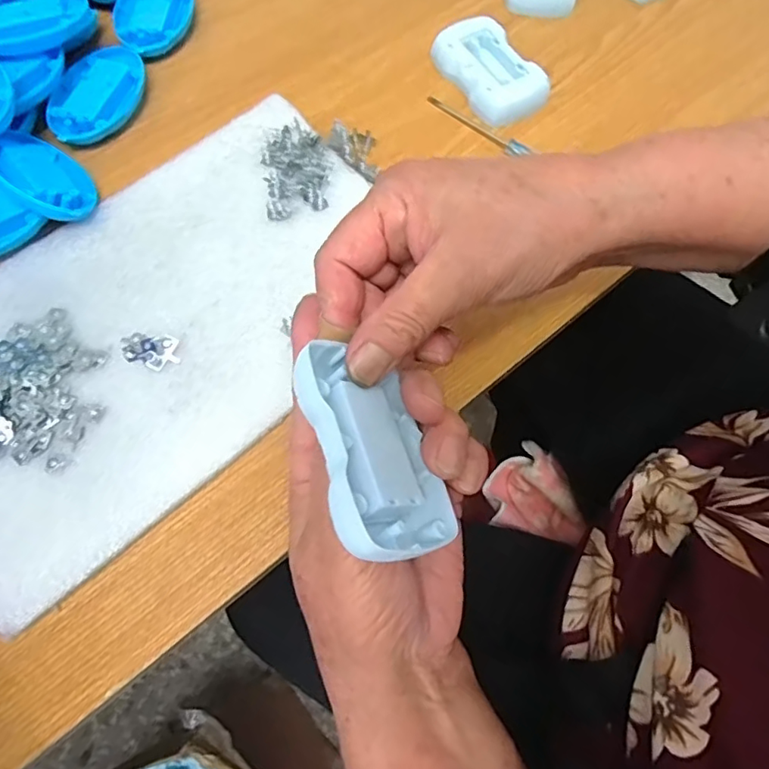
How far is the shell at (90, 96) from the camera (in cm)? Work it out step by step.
Endpoints: (95, 50), (95, 144)
Physical size ~ 6.5 cm
Size in the image = 144 - 50 = 94 px
Focal length ~ 540 px
Distance from the camera = focal length * physical size / size in the image = 540 * 6.5 / 94 = 37.3 cm
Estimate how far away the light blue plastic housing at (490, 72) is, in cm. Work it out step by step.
Endpoints: (452, 24), (529, 116)
Physical size ~ 8.5 cm
Size in the image = sqrt((529 - 452)**2 + (116 - 24)**2) = 120 px
Distance from the camera = focal length * physical size / size in the image = 540 * 8.5 / 120 = 38.2 cm
